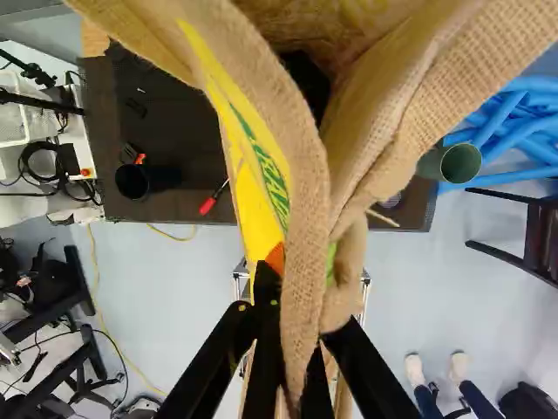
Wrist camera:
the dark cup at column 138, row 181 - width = 7.3 centimetres
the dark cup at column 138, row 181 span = 17.8 centimetres
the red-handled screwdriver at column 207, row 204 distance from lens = 67.1 centimetres
